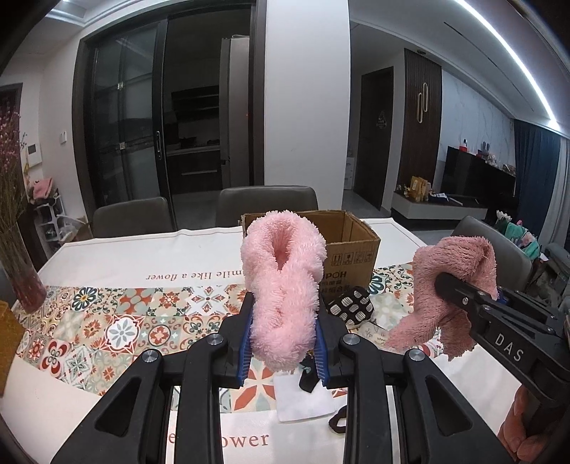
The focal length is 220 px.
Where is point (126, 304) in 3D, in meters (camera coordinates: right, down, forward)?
(-0.358, 0.141, 0.396)

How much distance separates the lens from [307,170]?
1469mm

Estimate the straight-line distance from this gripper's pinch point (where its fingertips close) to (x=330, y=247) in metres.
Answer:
0.22

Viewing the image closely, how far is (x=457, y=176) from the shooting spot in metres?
2.31

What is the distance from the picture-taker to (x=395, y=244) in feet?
2.14

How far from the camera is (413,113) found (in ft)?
6.41

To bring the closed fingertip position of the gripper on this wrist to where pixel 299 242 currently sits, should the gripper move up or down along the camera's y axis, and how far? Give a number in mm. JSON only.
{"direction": "up", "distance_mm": 35}

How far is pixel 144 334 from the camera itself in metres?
0.34

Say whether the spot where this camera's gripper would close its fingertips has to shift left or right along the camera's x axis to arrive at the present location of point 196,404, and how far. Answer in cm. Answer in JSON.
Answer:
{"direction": "left", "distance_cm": 2.3}

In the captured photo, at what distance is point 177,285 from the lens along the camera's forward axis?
0.47 metres

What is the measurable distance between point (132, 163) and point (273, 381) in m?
1.75

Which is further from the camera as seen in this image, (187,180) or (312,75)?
(187,180)

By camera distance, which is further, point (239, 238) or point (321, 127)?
point (321, 127)

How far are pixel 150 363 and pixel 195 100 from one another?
12.396ft

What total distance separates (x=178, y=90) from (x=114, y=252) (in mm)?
3330

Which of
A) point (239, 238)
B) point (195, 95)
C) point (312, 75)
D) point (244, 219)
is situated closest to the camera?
point (244, 219)

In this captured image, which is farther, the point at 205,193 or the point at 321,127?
the point at 205,193

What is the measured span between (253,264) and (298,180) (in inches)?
57.62

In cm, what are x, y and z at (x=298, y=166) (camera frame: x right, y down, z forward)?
(10.7, -52.4, 145.2)

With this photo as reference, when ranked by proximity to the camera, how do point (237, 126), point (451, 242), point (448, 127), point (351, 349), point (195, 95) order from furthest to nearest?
point (195, 95) → point (448, 127) → point (237, 126) → point (451, 242) → point (351, 349)

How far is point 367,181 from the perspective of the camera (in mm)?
3223

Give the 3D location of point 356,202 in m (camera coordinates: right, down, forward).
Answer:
(1.136, -0.623, 3.199)

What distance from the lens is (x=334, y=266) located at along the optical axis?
360 mm

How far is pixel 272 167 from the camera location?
4.702 ft

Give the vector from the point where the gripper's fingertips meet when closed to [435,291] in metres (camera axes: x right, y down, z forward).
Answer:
(0.122, 0.003, 0.010)

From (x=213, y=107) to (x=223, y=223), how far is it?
3098 millimetres

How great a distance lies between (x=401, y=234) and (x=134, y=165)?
70.61 inches
